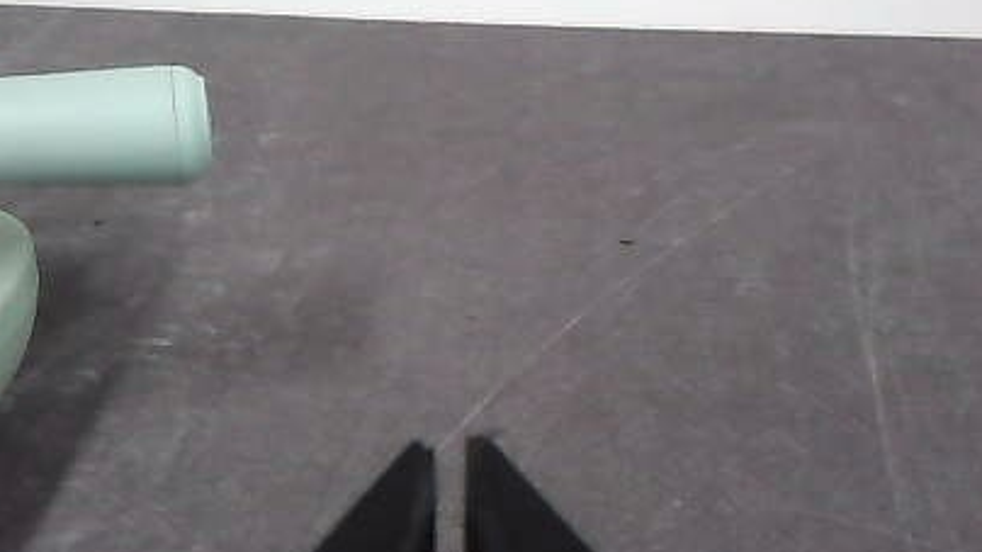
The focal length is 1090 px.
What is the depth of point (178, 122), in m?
0.283
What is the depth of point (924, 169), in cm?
54.5
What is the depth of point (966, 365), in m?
0.395
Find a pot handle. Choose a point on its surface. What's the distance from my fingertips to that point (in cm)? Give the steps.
Where the fingertips would meet: pixel (453, 478), depth ≈ 12.3 cm
Pot handle: pixel (98, 122), depth ≈ 27.8 cm
Ahead = object depth - fingertip depth = 27.8 - 12.3 = 15.5 cm
Right of the fingertips ≈ -8.9 cm
Down from the fingertips ≈ -5.3 cm
Straight-line distance = √(ahead² + right² + down²) = √(15.5² + (-8.9)² + (-5.3)²) = 18.6 cm
